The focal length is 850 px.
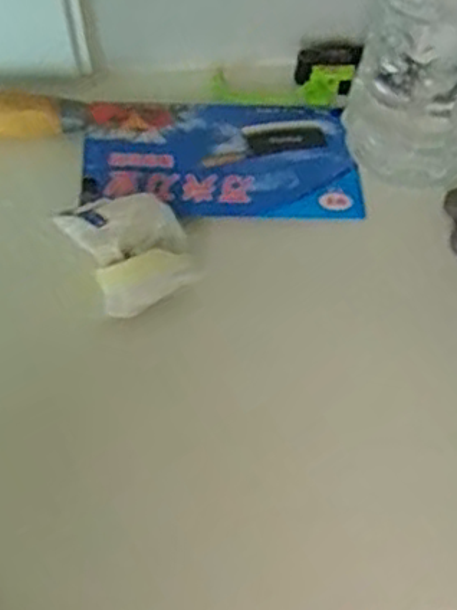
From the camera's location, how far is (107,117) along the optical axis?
562 mm

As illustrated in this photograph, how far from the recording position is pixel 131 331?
0.512m

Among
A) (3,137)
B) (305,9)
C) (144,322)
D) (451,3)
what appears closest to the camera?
(451,3)

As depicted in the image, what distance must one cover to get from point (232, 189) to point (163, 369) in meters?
0.122

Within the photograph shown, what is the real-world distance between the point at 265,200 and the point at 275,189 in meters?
0.011

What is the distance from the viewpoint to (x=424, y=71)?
1.551 feet

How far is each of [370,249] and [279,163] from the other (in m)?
0.083

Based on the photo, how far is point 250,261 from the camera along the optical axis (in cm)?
52.7

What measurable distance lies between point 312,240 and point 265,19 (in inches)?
8.09

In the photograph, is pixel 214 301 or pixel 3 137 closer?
pixel 214 301

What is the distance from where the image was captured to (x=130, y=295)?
19.20 inches

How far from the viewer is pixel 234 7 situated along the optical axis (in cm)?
62.0

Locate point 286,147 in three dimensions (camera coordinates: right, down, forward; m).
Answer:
(0.039, -0.105, 0.558)

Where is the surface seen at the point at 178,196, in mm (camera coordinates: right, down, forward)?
(-31, -69, 536)

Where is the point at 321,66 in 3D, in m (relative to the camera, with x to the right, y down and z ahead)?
(0.064, -0.165, 0.578)

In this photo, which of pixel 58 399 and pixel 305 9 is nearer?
pixel 58 399

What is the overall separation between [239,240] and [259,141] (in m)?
0.075

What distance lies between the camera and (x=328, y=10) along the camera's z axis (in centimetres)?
64.7

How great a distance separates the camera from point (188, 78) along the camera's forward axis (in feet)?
2.027

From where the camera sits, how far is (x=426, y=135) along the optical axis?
20.23 inches

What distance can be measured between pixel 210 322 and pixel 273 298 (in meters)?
0.042

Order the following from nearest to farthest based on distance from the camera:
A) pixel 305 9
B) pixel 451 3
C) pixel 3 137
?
pixel 451 3 → pixel 3 137 → pixel 305 9
